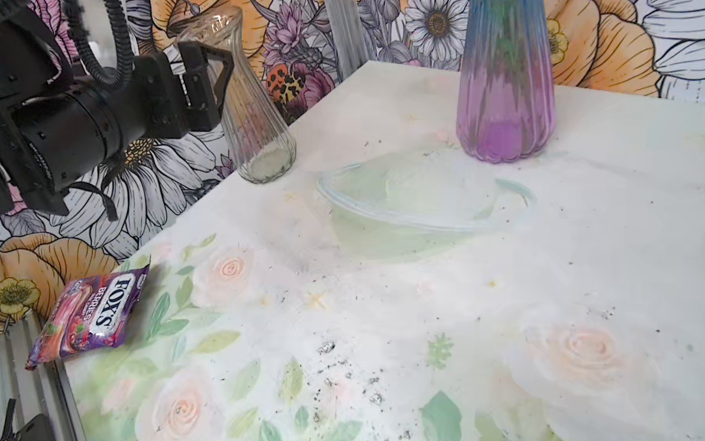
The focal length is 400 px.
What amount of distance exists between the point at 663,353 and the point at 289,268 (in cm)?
34.3

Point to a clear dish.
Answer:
(419, 200)

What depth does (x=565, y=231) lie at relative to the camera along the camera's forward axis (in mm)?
425

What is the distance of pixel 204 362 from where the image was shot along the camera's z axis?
0.41 metres

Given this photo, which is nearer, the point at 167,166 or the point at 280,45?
the point at 167,166

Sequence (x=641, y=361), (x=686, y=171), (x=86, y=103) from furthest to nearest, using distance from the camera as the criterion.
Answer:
(x=686, y=171) → (x=641, y=361) → (x=86, y=103)

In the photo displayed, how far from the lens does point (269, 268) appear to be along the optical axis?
1.602 ft

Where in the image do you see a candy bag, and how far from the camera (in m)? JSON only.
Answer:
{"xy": [90, 317], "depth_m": 0.461}

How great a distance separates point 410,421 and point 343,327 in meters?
0.11

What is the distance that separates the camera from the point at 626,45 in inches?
21.18

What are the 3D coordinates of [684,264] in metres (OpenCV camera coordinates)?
(0.270, 0.036, 0.375)

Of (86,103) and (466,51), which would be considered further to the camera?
(466,51)

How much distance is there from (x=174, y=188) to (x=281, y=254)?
290 millimetres

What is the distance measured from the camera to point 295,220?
1.761 feet

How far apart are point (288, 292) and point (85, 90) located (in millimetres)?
276

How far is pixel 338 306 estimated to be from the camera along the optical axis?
0.42 metres

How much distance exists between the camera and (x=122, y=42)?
0.906 ft

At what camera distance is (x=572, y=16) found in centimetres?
55.6

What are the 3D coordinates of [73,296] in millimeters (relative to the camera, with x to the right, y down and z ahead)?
(-389, 100, 497)
